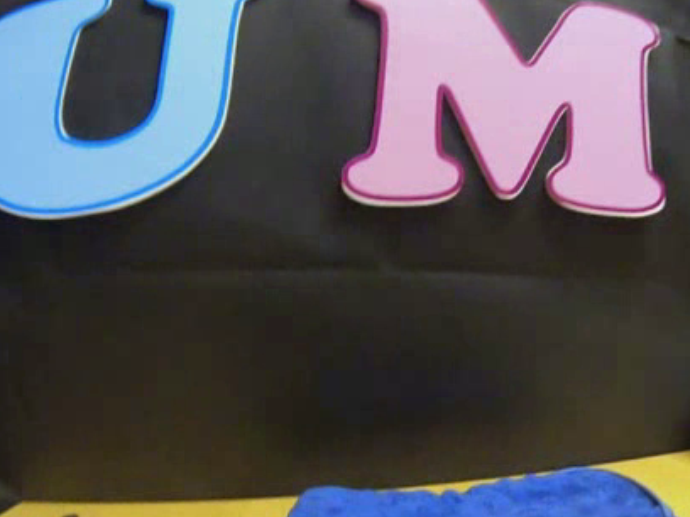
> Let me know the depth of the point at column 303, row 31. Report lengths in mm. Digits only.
581
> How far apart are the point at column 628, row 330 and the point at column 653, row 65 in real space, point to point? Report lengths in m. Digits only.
0.422
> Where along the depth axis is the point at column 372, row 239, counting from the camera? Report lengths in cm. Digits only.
58.2
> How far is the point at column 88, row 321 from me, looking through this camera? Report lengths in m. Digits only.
0.553
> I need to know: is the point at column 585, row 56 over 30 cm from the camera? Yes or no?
Yes
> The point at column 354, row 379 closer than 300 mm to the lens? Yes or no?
No
